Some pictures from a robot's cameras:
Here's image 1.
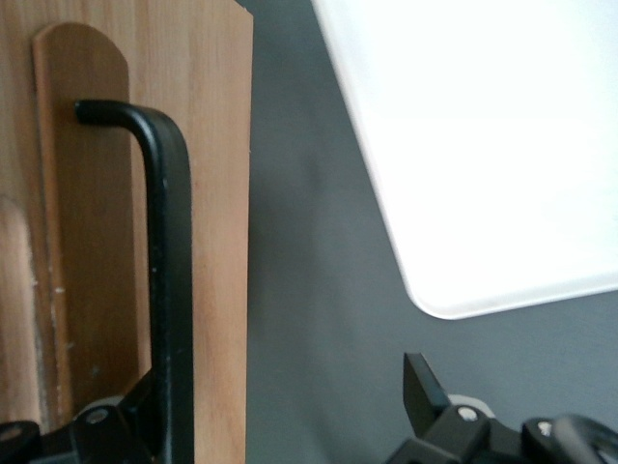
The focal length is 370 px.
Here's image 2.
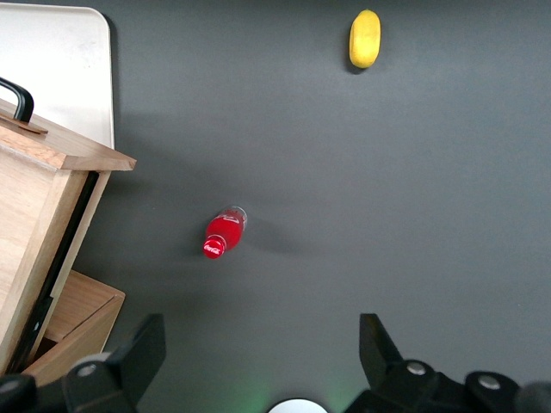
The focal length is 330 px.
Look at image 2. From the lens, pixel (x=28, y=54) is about 22.2 inches away.
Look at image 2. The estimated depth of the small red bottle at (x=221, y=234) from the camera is 18.3 inches.
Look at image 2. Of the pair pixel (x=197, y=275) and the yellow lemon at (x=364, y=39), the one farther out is pixel (x=197, y=275).
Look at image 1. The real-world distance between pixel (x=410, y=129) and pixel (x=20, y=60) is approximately 11.5 inches.
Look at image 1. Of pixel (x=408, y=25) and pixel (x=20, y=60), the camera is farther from pixel (x=408, y=25).
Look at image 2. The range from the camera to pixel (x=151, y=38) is 22.1 inches.
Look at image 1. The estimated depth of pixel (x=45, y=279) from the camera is 4.4 inches.
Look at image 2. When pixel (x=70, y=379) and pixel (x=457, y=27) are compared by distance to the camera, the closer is pixel (x=70, y=379).
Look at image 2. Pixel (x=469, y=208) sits 24.4 inches from the camera.
